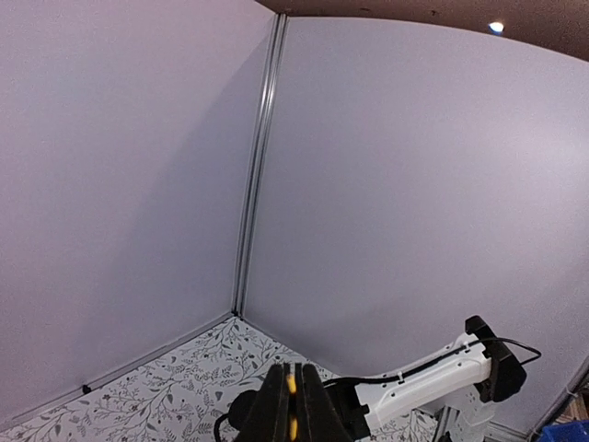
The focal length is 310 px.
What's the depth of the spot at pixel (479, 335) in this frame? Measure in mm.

364 millimetres

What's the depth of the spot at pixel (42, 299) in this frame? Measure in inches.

18.2 inches

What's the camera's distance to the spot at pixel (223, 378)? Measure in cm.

71.7 centimetres

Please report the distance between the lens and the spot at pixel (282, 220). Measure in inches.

35.1 inches

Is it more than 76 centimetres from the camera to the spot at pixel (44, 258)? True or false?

False

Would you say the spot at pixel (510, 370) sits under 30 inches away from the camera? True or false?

True

